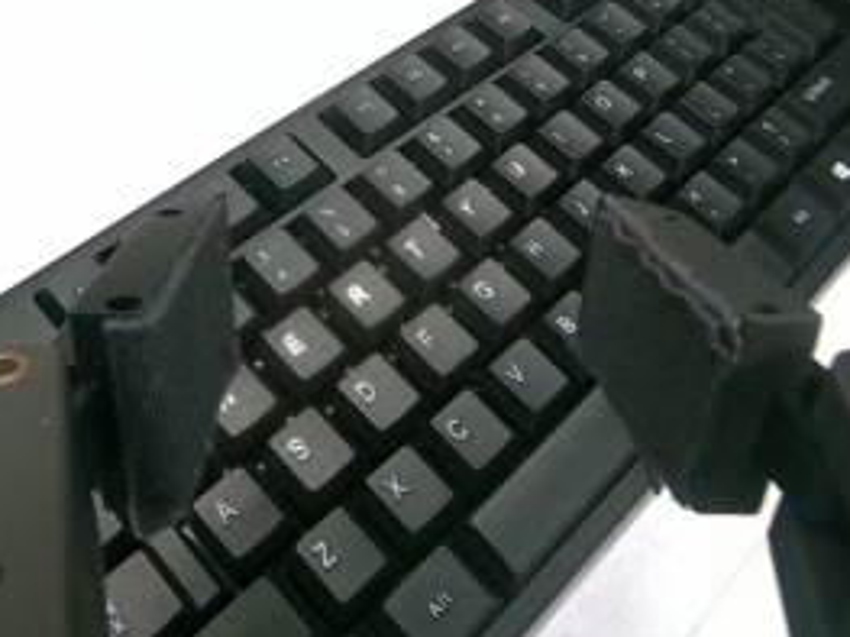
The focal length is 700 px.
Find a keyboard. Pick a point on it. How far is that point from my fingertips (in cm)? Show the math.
Where the fingertips would meet: at (393, 283), depth ≈ 10.8 cm
Keyboard: at (735, 72), depth ≈ 20.6 cm
Ahead = object depth - fingertip depth = 20.6 - 10.8 = 9.8 cm
Right of the fingertips ≈ 10.6 cm
Down from the fingertips ≈ -6.7 cm
Distance = √(ahead² + right² + down²) = √(9.8² + 10.6² + (-6.7)²) = 15.9 cm
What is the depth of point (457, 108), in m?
0.192
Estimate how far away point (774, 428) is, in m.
0.077
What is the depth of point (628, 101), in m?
0.196
